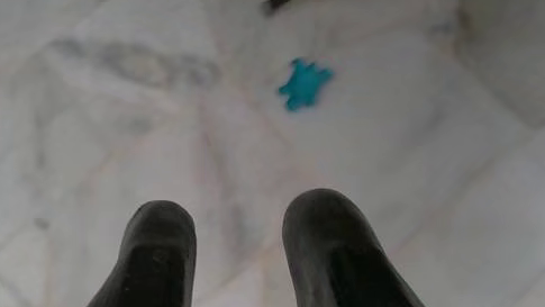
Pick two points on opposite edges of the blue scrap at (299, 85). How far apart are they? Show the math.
Real span ≈ 6.2 cm
Endpoints: (287, 80), (320, 95)
Span in the image = √((320 - 287)² + (95 - 80)²) = 36 px
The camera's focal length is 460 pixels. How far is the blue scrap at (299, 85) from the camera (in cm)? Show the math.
Depth = focal length × real span / span in the image = 460 × 6.2 / 36 = 79.2 cm
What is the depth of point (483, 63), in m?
0.797
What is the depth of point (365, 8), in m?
0.822
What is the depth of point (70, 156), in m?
0.859
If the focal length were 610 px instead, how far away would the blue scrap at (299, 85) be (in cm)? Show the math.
Depth = focal length × real span / span in the image = 610 × 6.2 / 36 = 105.1 cm
